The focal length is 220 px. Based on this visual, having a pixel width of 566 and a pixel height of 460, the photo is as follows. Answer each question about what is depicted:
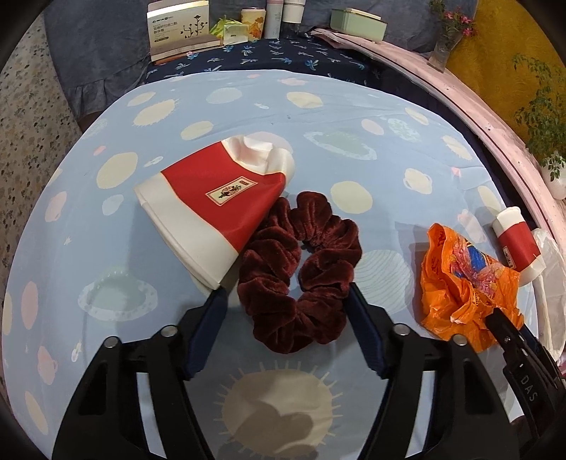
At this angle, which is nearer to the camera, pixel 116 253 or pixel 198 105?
pixel 116 253

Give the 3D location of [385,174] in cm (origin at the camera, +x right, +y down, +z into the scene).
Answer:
(9.4, -5.1, 18.3)

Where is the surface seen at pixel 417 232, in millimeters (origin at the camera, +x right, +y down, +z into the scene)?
(108, 3, 153)

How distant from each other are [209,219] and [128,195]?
4.35 inches

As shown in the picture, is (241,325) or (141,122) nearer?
(241,325)

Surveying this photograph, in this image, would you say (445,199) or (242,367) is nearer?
(242,367)

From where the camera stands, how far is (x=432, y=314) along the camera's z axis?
10.2 cm

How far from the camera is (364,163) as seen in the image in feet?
0.61

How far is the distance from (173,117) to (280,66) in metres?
0.36

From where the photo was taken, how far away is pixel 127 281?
114 mm

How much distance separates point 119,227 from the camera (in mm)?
133

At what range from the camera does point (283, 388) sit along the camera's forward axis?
0.09 m

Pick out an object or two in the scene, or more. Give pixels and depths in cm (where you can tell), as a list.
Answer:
- printed box (180, 28)
- pale green lidded container (357, 23)
- small decorated cup (254, 23)
- dark red velvet scrunchie (301, 272): 12.0 cm

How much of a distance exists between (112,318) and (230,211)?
0.355 feet

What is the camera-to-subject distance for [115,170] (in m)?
0.16

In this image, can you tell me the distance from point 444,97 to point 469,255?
0.48 m

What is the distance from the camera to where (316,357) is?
0.343ft

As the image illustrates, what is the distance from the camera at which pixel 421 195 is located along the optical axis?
0.18 m
